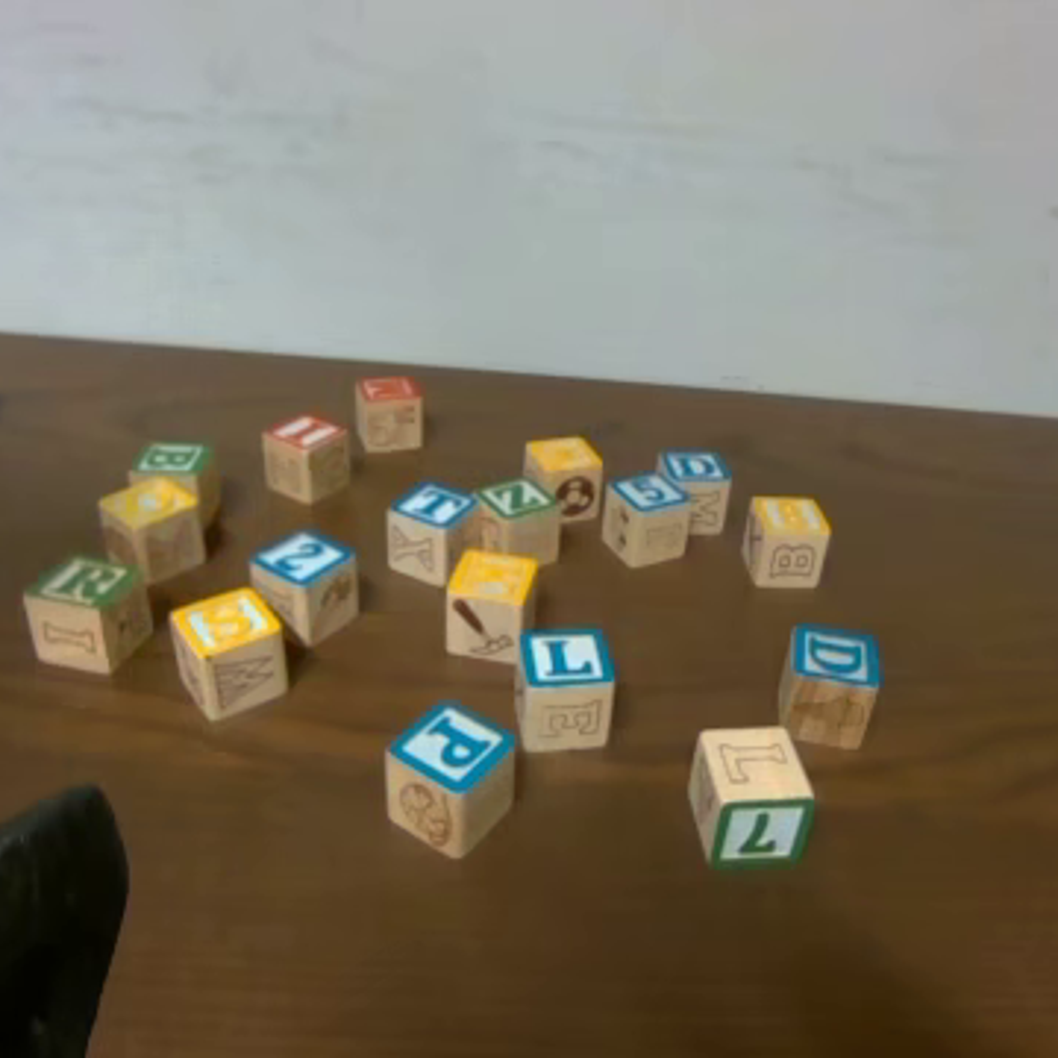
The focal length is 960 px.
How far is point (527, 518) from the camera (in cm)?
41.0
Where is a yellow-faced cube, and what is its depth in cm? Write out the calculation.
Location: (227, 630)
Opposite edges: (212, 597), (249, 705)
Span in pixels = sqrt((249 - 212)^2 + (705 - 597)^2) = 114 px
Physical span: about 4.1 cm
Depth = focal length * physical span / span in pixels = 960 * 4.1 / 114 = 34.5 cm
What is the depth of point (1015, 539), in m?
0.49
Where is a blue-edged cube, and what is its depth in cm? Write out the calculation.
Location: (565, 671)
Opposite edges: (564, 630), (564, 747)
Span in pixels = 747 - 630 = 117 px
Physical span: about 4.1 cm
Depth = focal length * physical span / span in pixels = 960 * 4.1 / 117 = 33.6 cm
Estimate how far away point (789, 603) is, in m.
0.42
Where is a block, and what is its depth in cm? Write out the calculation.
Location: (456, 750)
Opposite edges: (401, 827), (498, 729)
Span in pixels = sqrt((498 - 401)^2 + (827 - 729)^2) = 138 px
Physical span: about 4.3 cm
Depth = focal length * physical span / span in pixels = 960 * 4.3 / 138 = 29.9 cm
